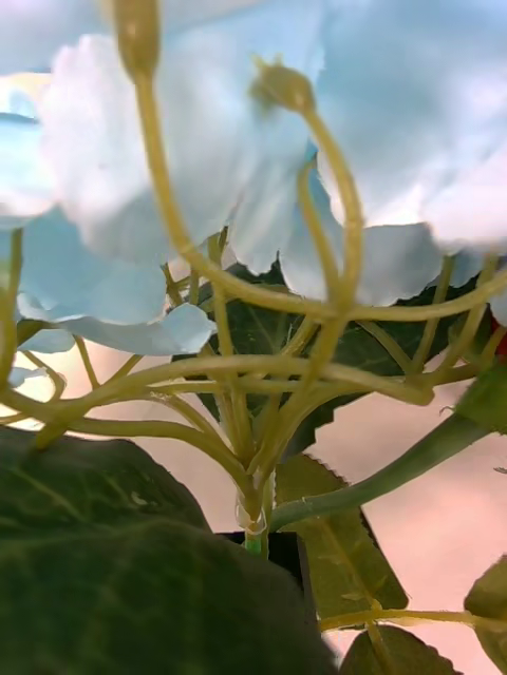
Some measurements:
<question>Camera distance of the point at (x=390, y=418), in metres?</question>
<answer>Roughly 0.139 metres.</answer>
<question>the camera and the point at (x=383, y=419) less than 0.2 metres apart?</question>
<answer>yep</answer>
